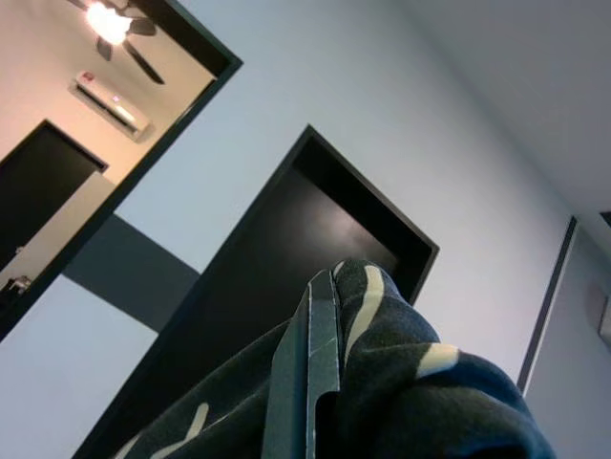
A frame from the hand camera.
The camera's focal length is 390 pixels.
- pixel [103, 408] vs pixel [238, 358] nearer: pixel [238, 358]
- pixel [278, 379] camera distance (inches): 3
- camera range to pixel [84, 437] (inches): 39
